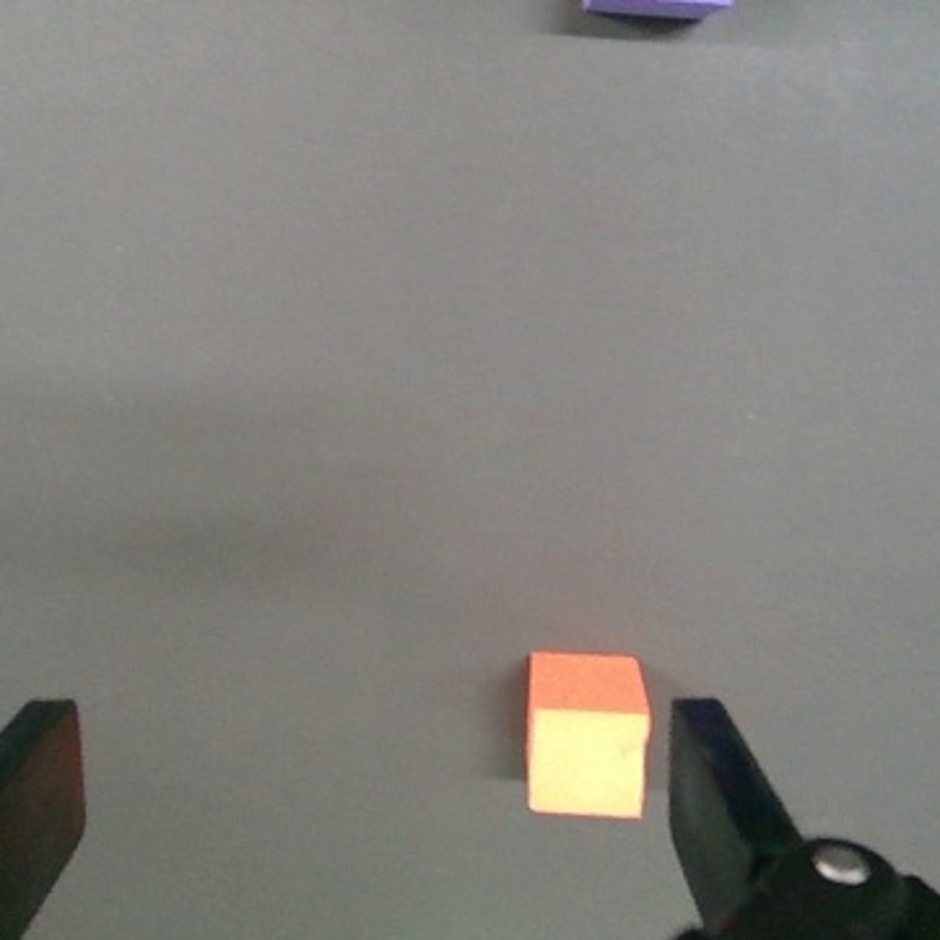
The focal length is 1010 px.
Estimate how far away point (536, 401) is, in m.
0.551
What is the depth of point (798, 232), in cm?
52.0
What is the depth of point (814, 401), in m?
0.539
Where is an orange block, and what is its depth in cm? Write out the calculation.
Location: (585, 715)
Edge pixels: (588, 655), (588, 814)
Apparent size = 814 - 655 = 159 px
Physical size ≈ 8.4 cm
Distance from the camera = focal length × physical size / apparent size = 1010 × 8.4 / 159 = 53.4 cm
